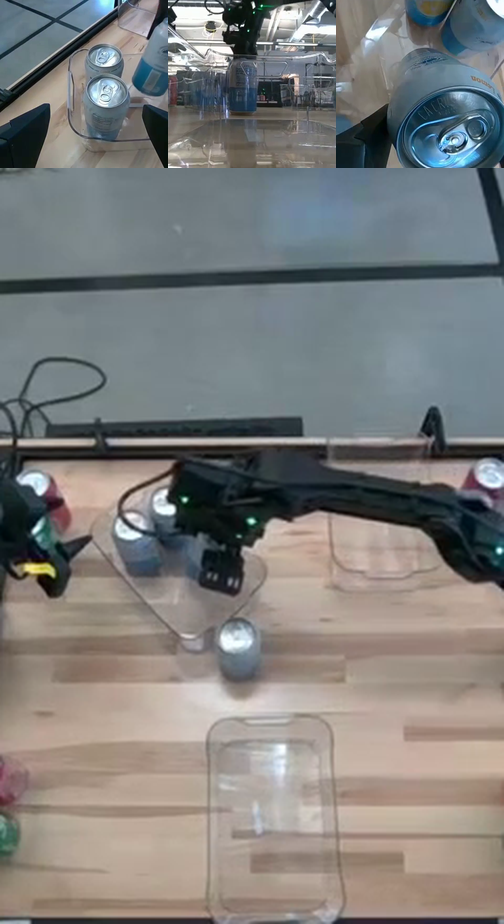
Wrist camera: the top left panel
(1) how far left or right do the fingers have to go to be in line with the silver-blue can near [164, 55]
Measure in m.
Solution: right 0.096 meters
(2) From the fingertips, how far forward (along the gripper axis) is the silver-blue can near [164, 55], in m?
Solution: 0.103 meters
